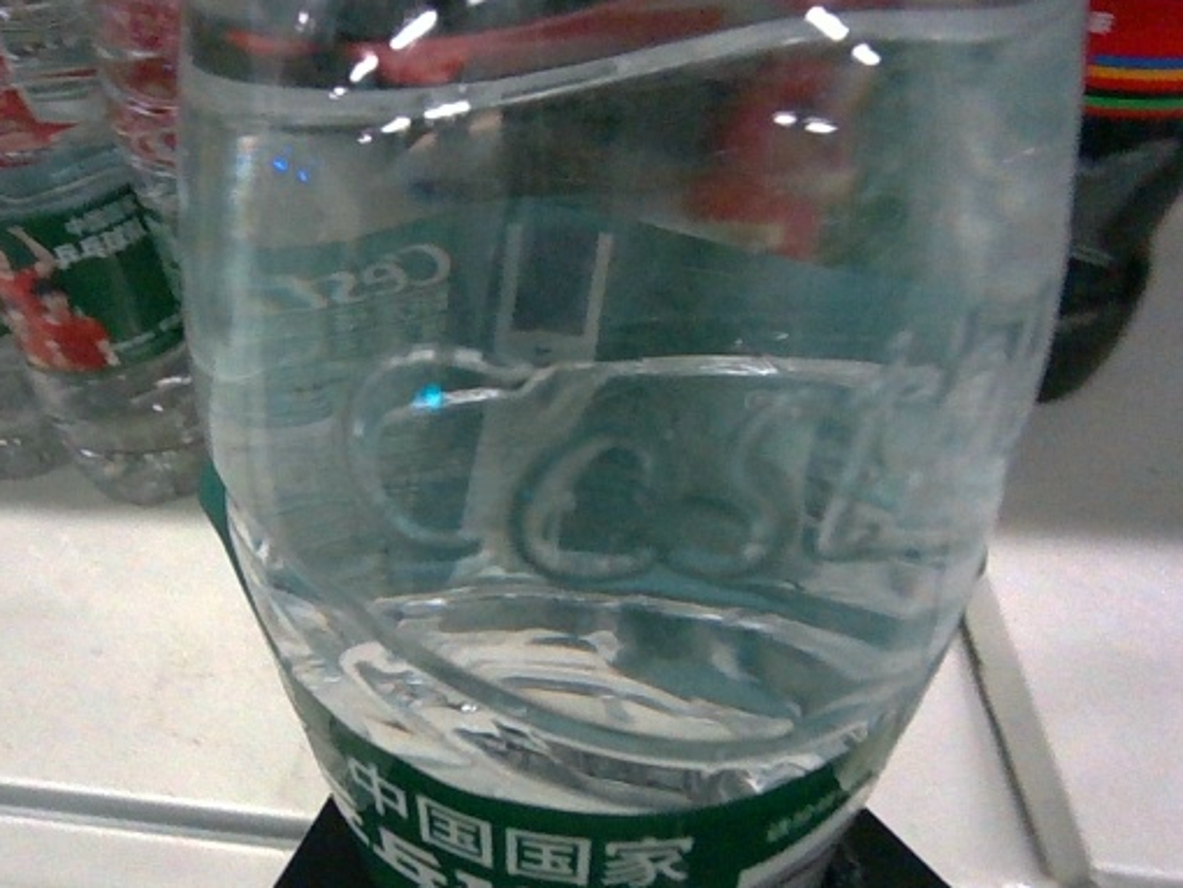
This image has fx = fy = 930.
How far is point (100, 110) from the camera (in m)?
0.25
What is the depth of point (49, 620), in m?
0.30
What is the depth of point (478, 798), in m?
0.06
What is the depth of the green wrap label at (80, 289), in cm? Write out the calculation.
Physical size ≈ 5.0 cm
Edge pixels: (53, 211), (107, 366)
Size in the image = sqrt((107 - 53)^2 + (366 - 211)^2) = 164 px
Distance from the camera = focal length * physical size / size in the image = 930 * 5.0 / 164 = 28.4 cm
